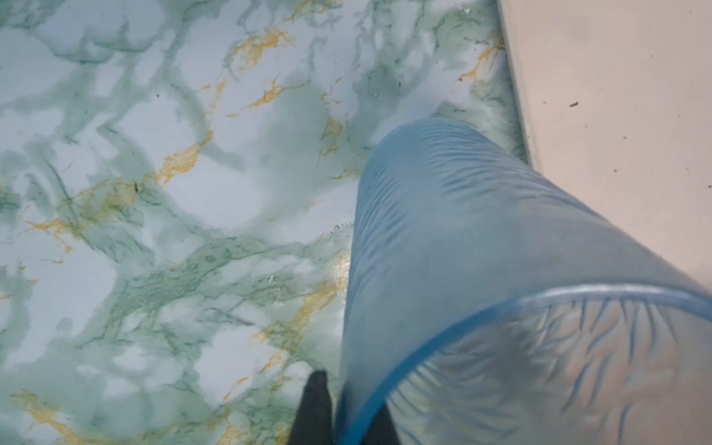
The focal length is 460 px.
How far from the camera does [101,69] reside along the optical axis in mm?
206

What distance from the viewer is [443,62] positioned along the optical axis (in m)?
0.21

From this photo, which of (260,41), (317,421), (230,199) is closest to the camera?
(317,421)

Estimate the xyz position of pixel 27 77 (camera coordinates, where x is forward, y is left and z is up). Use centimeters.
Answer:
(20.6, 16.0, 6.6)

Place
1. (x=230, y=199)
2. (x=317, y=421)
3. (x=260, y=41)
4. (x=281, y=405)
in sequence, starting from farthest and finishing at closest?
1. (x=281, y=405)
2. (x=230, y=199)
3. (x=260, y=41)
4. (x=317, y=421)

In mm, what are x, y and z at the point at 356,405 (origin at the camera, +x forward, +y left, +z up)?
(82, 0, -27)

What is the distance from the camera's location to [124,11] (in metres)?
0.20

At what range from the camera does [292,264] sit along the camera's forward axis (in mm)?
244

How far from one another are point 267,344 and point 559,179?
17.1cm

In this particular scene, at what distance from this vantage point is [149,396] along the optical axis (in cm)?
26.6

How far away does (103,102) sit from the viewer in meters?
0.21

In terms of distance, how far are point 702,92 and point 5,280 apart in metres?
0.36

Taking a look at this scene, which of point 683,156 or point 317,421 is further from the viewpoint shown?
point 683,156

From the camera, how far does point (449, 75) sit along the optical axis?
21.4 cm

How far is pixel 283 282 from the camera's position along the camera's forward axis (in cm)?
24.7

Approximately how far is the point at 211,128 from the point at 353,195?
7.7 centimetres

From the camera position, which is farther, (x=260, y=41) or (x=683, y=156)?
(x=683, y=156)

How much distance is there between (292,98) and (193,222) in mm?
79

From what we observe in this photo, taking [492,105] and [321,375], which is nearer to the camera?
[321,375]

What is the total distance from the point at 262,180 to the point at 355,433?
0.535 feet

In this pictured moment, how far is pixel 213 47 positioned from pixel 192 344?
0.488 feet

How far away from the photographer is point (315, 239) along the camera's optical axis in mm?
240

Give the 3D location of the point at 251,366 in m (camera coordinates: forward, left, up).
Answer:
(0.263, 0.057, -0.071)
